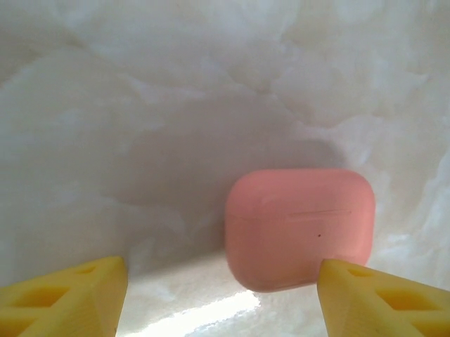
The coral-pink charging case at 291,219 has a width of 6 cm.
